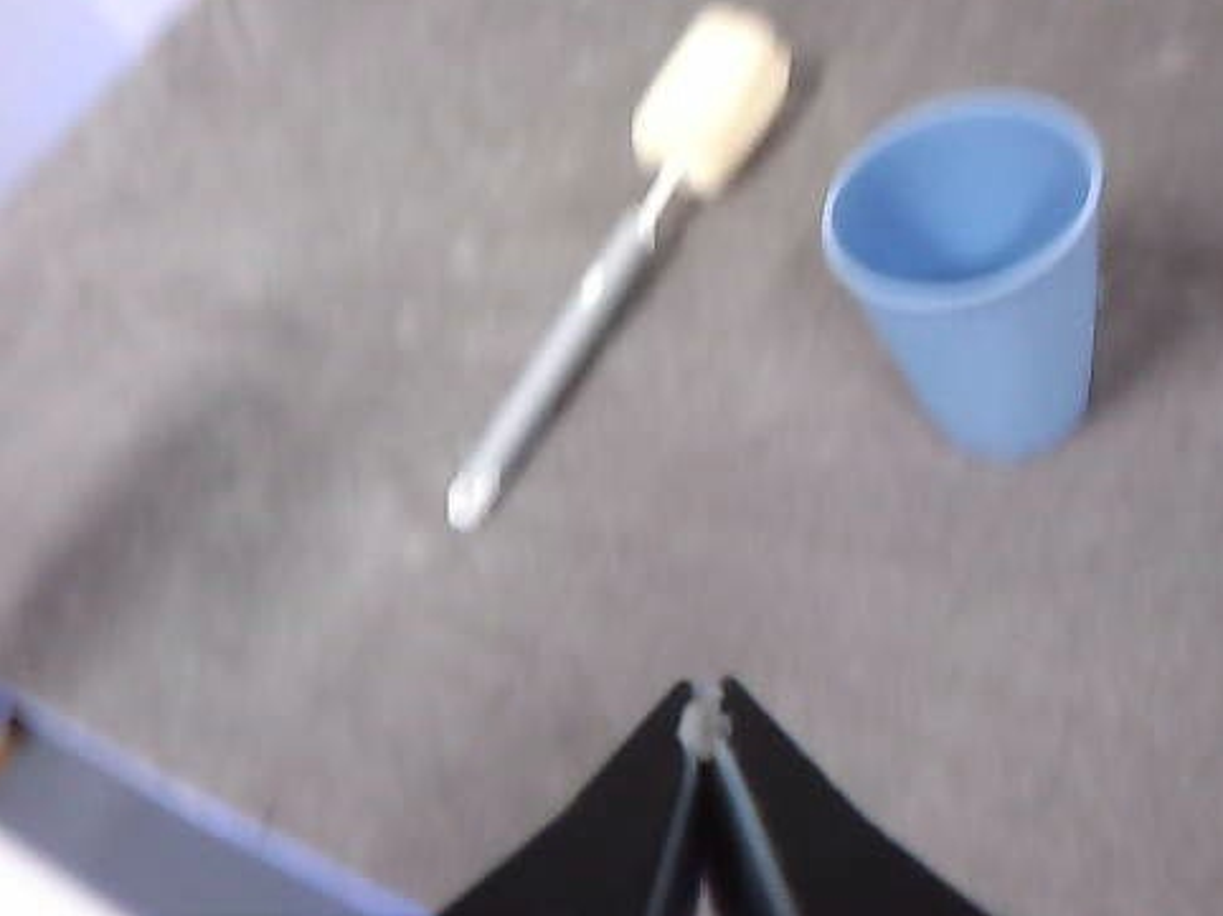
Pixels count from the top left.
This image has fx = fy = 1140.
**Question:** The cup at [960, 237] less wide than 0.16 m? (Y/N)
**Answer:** Y.

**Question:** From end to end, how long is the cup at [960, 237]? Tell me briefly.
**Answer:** Somewhere around 0.118 m.

